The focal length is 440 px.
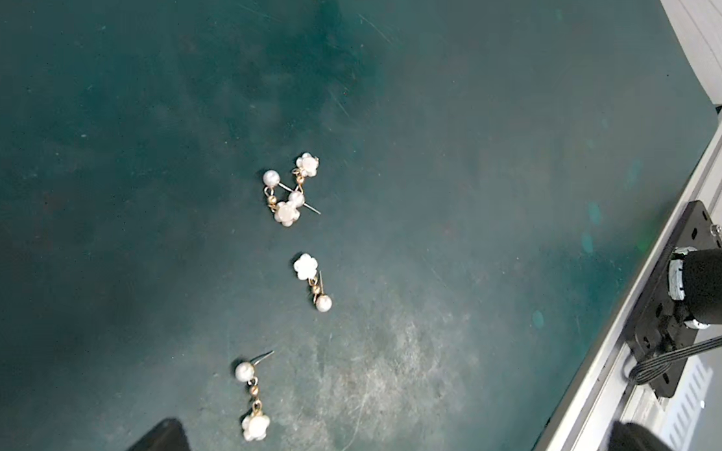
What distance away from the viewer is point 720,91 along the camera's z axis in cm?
52.7

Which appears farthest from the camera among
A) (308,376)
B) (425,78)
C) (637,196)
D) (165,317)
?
(637,196)

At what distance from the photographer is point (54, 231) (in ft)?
0.597

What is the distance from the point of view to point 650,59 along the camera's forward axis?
0.443 meters

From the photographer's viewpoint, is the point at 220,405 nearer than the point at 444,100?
Yes

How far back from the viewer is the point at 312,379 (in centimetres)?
22.0

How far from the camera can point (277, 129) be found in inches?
9.04

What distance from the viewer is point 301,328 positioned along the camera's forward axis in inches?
8.71

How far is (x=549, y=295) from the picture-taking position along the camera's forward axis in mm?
312

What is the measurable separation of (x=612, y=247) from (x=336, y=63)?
0.275 meters

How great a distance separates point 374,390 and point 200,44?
0.611 feet

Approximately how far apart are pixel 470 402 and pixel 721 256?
26.5 centimetres

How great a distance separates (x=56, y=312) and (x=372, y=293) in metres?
0.137

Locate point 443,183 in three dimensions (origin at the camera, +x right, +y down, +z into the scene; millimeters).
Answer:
(54, -26, 277)

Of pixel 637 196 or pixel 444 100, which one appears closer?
pixel 444 100

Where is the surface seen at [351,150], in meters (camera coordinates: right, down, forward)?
(-0.004, -0.041, 0.249)

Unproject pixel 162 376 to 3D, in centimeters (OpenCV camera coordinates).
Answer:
(-8.1, 5.8, 19.1)

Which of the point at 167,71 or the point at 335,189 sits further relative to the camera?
the point at 335,189

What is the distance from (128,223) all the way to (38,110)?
0.173 ft

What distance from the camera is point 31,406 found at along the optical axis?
0.172 m

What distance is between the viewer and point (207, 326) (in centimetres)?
20.2

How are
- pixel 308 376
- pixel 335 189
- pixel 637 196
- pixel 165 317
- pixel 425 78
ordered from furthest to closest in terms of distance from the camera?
pixel 637 196, pixel 425 78, pixel 335 189, pixel 308 376, pixel 165 317

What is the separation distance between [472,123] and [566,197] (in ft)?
0.351
